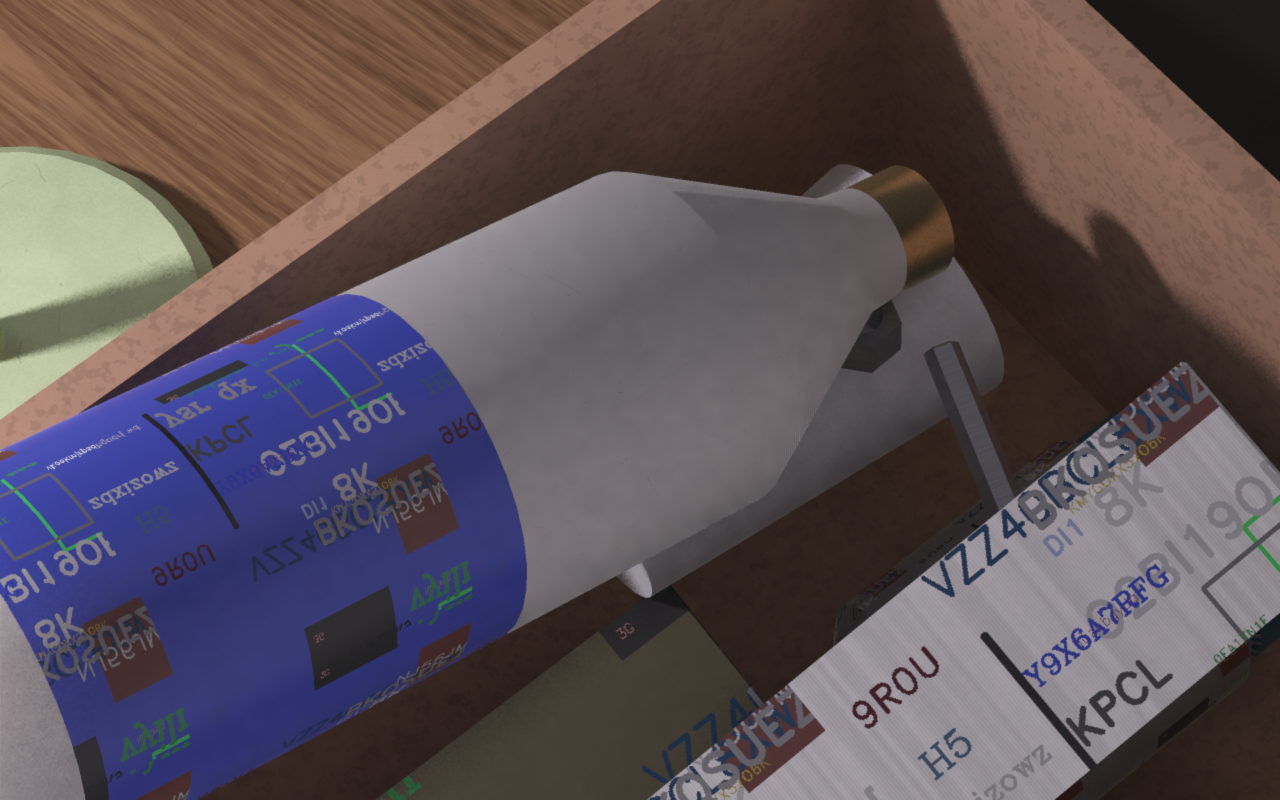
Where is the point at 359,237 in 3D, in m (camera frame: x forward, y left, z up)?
(0.852, 0.069, 0.040)

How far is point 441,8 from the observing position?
1076 millimetres

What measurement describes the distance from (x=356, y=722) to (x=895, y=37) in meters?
0.242

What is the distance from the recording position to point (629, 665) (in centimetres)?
90.6

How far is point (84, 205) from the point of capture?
1.033m

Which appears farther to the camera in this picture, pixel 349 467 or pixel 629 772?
pixel 629 772

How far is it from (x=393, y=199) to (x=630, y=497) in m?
0.112

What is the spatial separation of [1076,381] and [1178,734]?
12.8 cm

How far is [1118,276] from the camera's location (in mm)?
916

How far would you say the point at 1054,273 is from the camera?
955 mm

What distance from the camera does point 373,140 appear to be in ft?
3.464

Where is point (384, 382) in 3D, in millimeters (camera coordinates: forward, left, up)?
(759, 56, 4)

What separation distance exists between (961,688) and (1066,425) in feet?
1.044

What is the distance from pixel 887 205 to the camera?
0.857 meters

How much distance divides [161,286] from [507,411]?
0.278 metres

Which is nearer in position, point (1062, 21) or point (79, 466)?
point (79, 466)

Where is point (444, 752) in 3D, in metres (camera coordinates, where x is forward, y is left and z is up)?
(0.896, 0.051, -0.091)

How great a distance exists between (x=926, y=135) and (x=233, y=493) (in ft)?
0.998

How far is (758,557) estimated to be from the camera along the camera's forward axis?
3.202 ft

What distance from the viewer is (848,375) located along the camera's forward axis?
0.888 meters

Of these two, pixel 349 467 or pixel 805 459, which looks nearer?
pixel 349 467
